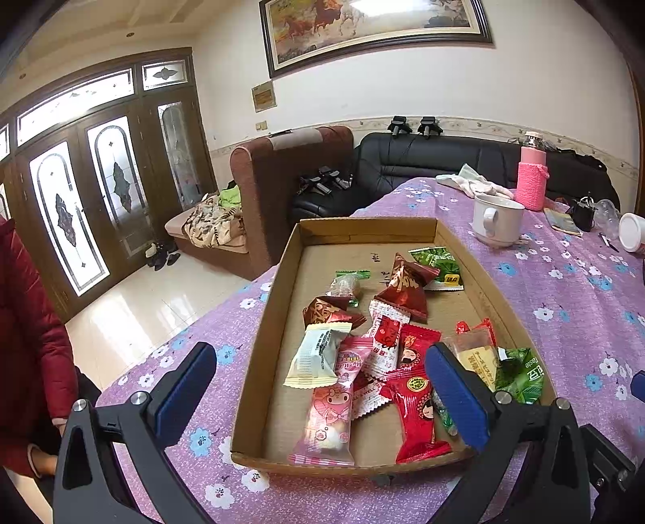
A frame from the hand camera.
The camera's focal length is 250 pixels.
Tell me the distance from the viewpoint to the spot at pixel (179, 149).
8.0ft.
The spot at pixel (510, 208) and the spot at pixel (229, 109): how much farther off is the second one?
6.6ft.
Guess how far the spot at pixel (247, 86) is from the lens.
6.5ft.
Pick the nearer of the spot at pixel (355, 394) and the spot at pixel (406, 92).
The spot at pixel (355, 394).
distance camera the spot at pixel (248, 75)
6.2ft.
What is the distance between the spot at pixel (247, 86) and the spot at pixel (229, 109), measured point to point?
1.4ft.
